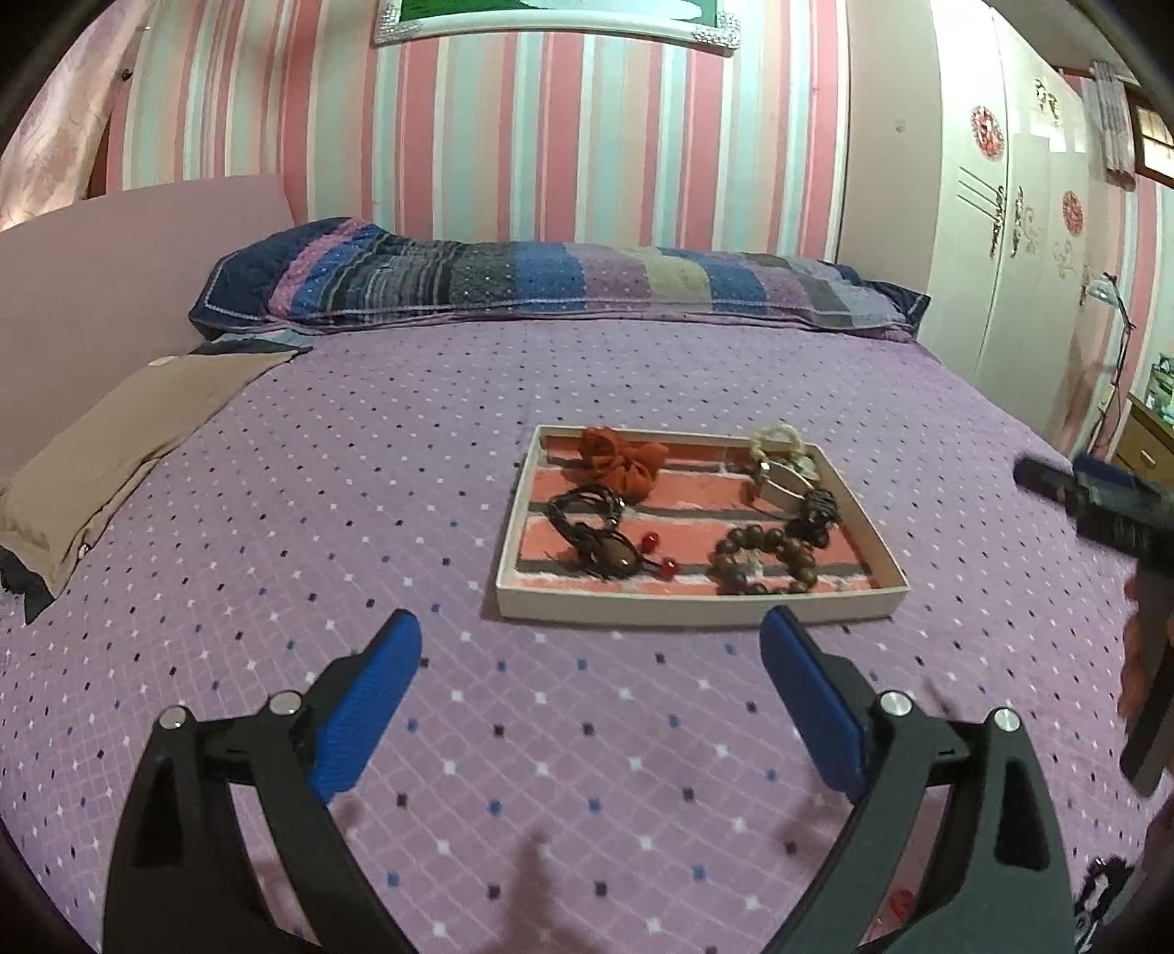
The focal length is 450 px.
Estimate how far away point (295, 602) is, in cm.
30.0
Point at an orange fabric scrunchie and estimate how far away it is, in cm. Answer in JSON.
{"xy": [625, 468], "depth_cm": 44.4}
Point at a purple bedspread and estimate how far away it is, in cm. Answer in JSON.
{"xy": [646, 803], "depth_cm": 20.3}
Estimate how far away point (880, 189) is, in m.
1.166
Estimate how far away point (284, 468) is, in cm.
46.1
